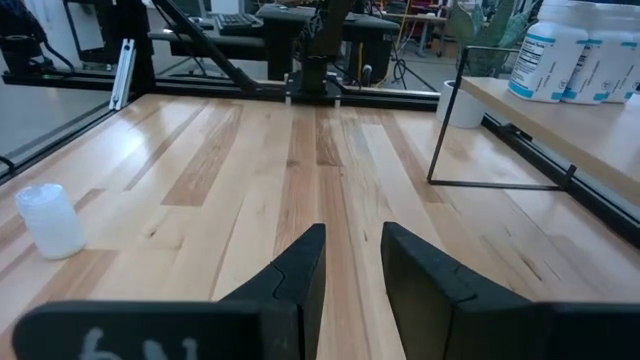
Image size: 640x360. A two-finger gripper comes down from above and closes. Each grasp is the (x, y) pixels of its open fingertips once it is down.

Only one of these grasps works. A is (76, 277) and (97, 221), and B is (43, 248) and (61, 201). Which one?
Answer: B

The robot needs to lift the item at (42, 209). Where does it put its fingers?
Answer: [[11, 236], [89, 211]]

